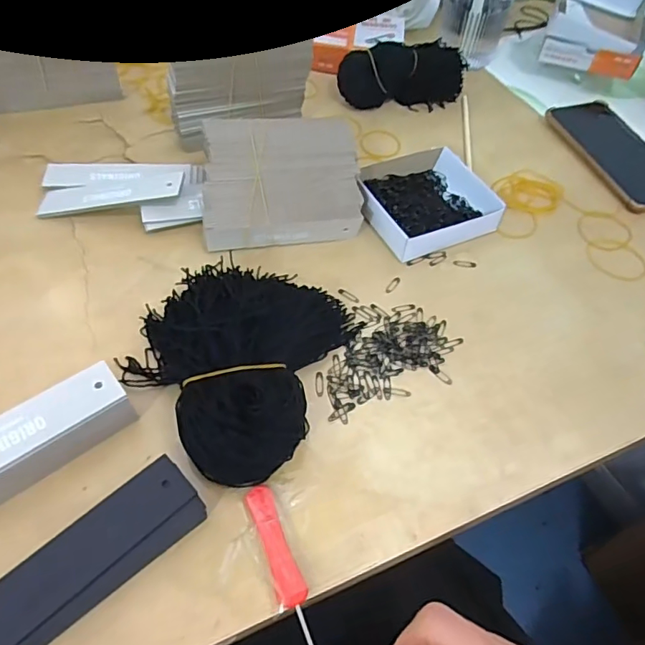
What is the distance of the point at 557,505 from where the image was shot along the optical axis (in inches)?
41.28

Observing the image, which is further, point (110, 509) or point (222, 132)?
point (222, 132)

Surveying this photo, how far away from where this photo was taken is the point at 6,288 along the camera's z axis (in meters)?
0.39

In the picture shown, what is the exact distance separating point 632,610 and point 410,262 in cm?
91.7

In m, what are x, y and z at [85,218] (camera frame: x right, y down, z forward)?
(-0.201, -0.088, 0.429)

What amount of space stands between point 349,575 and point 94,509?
143 mm

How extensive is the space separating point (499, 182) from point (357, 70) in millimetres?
200

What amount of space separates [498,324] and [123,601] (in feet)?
1.02

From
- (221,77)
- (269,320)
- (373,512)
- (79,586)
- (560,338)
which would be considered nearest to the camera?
(79,586)

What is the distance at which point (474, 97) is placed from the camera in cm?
60.1

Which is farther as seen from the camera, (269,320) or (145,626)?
(269,320)

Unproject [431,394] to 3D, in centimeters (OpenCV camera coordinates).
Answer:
(7.6, 5.0, 35.1)

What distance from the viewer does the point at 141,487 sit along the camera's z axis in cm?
28.1

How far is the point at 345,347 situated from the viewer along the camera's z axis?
1.212 ft

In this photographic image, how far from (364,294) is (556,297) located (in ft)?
0.53

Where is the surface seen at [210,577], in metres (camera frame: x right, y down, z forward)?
(-0.060, 0.137, 0.270)

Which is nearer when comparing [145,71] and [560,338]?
[560,338]

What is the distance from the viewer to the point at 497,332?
38.9 centimetres

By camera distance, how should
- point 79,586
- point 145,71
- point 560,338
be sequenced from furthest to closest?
point 145,71 → point 560,338 → point 79,586

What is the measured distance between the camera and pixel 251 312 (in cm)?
33.4

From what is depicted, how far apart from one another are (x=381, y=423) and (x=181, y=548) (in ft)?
0.46

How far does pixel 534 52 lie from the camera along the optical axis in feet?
2.15

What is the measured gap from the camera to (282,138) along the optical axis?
0.43m
